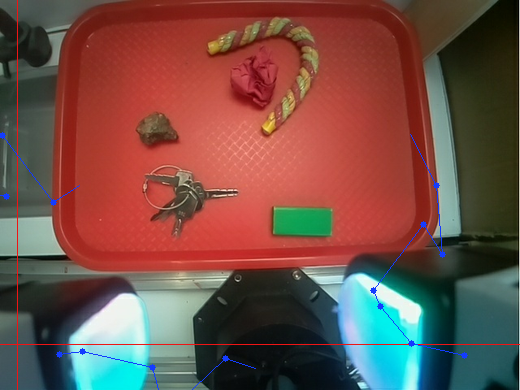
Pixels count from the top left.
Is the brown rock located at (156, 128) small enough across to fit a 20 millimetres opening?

No.

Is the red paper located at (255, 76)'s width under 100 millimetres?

Yes.

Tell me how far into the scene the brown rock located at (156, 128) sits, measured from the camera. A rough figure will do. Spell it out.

Two hundred sixty-five millimetres.

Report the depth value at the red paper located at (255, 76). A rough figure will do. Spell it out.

Two hundred sixty-three millimetres.

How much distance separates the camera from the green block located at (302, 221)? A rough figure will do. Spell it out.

Two hundred seventy-seven millimetres.

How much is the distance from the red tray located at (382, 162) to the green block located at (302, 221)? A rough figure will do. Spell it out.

One hundred twelve millimetres.

